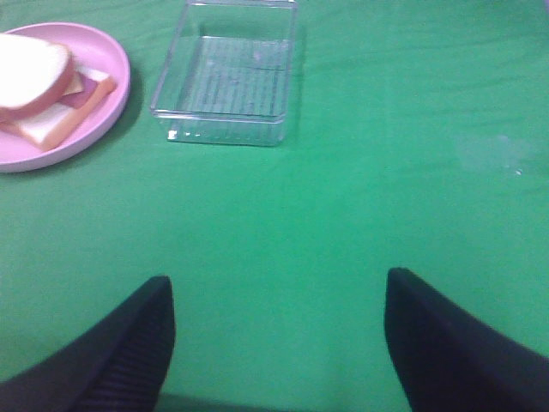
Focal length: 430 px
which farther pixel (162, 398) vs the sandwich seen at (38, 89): The sandwich seen at (38, 89).
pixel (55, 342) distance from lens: 33.7 cm.
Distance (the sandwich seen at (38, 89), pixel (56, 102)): 2.4 cm.
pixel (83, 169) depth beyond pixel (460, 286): 6.7 cm.
